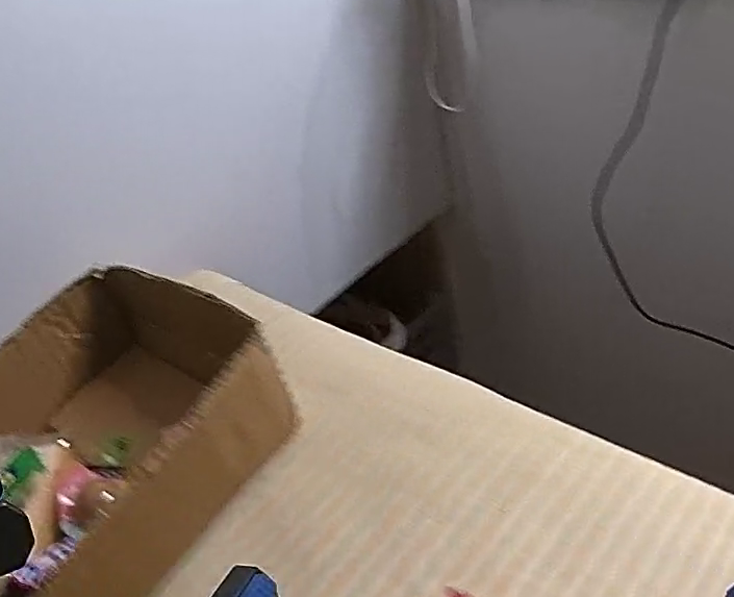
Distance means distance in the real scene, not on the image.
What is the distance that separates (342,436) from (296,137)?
315mm

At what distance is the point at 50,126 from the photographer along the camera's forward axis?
38.5cm

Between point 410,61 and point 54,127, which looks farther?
point 410,61

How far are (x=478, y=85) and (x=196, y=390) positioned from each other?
38.9cm

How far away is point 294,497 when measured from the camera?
279 millimetres

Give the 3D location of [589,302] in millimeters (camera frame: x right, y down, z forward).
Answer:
(220, 1, 614)

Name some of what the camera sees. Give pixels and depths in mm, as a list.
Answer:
- cardboard box [243,384]: 265 mm

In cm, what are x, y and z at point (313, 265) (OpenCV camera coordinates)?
(-4.9, -3.1, 59.5)

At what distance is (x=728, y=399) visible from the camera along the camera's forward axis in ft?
1.777

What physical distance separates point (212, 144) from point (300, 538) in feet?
1.072

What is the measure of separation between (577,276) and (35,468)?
508 mm

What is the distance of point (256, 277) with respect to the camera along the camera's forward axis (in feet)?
1.816

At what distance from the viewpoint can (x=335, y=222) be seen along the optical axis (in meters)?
0.599

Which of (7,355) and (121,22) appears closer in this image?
(7,355)

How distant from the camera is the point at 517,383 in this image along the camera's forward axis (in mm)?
772

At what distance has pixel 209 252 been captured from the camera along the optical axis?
0.511 m

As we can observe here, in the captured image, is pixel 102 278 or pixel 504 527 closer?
pixel 504 527

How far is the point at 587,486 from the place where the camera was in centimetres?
24.4
